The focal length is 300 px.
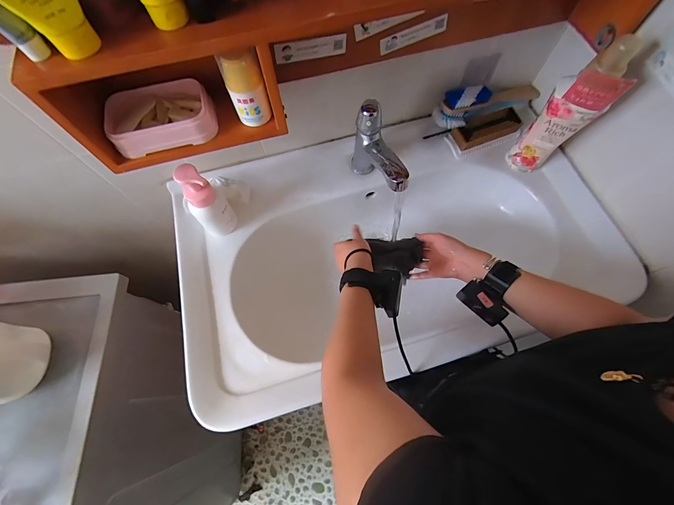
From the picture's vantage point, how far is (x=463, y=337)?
500 millimetres

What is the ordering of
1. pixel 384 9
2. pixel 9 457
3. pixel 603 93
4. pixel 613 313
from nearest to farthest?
pixel 384 9, pixel 613 313, pixel 603 93, pixel 9 457

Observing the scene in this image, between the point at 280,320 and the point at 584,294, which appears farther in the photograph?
the point at 280,320

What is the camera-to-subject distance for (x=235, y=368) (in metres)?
0.512

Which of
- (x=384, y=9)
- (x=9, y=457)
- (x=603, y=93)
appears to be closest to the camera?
(x=384, y=9)

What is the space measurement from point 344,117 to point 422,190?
23.0cm

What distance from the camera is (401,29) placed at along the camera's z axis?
443 mm

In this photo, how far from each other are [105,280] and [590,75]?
2.911ft

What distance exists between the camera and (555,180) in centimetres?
58.2

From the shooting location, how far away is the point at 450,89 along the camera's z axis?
0.585 meters

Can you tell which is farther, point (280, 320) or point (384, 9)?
point (280, 320)

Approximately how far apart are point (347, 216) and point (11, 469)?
727 mm

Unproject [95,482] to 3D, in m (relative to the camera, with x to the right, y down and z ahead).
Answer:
(-0.416, 0.395, 0.515)

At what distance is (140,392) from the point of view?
24.71 inches

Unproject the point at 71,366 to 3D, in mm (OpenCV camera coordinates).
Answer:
(-487, 209, 549)

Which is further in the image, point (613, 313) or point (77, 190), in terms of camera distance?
point (77, 190)

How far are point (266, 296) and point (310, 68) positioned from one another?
39.6cm

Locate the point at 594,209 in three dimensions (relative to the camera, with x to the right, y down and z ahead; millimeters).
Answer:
(473, -79, 552)

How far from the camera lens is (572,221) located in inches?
22.38

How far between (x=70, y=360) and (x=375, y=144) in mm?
678

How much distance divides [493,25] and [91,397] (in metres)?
0.912

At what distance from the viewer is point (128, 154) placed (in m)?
0.400

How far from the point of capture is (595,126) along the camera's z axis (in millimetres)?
512
